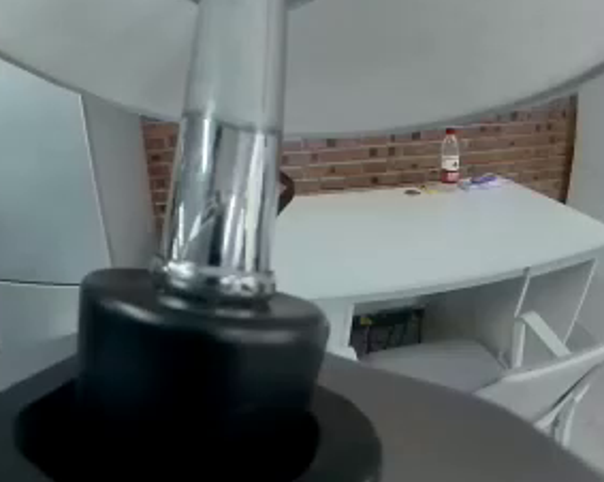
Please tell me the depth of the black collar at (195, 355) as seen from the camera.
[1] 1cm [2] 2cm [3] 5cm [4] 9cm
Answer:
[3] 5cm
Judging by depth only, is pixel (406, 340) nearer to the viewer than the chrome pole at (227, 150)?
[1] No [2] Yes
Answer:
[1] No
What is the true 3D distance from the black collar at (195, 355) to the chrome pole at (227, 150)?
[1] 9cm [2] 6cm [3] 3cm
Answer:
[3] 3cm
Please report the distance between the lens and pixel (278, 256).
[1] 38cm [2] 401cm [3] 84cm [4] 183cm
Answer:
[3] 84cm
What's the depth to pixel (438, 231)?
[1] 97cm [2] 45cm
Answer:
[1] 97cm
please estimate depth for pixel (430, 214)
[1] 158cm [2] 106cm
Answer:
[2] 106cm
